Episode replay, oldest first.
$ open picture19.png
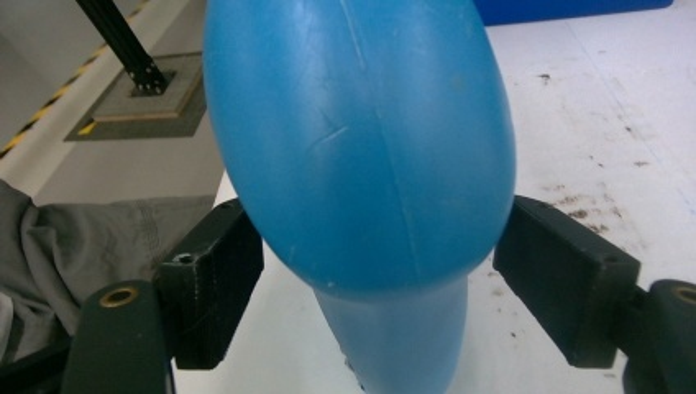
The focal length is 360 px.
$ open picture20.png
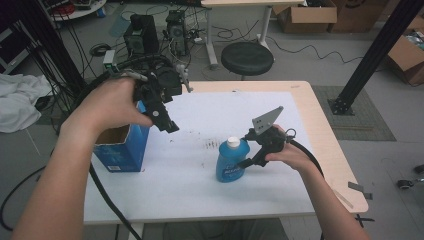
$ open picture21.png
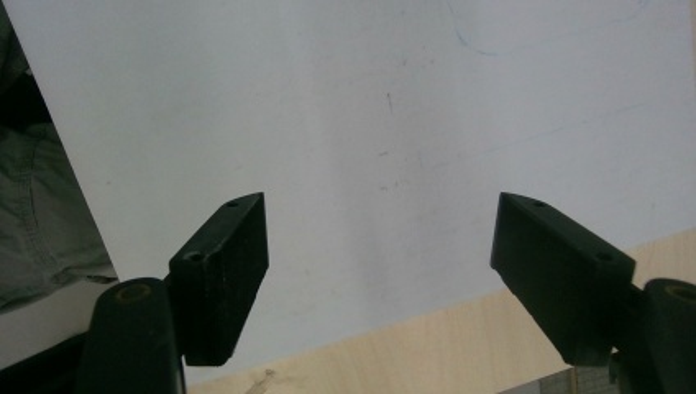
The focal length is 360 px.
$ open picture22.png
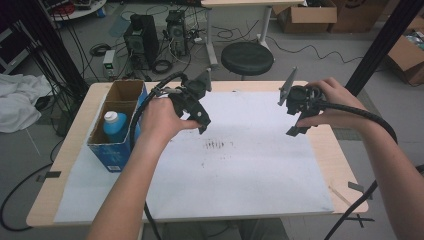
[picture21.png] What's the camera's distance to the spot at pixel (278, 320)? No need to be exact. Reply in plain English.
The depth is 29 cm.

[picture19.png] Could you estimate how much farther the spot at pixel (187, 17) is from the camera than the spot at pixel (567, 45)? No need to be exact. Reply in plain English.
160 cm, approximately.

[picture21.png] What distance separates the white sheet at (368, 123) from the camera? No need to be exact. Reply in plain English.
The depth is 27 cm.

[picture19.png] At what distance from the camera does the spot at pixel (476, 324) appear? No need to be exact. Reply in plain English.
Close to 18 cm.

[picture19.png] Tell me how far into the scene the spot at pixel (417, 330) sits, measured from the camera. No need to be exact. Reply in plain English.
I'd estimate 7 cm.

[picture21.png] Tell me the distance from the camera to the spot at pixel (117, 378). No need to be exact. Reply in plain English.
It's 5 cm away.

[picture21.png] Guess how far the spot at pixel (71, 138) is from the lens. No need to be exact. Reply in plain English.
25 cm.

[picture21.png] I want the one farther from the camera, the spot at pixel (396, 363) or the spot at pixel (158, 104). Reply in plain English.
That would be the spot at pixel (396, 363).

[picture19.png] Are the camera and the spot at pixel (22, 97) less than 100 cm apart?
No

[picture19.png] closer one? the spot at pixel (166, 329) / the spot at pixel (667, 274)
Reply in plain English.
I'd say the spot at pixel (166, 329).

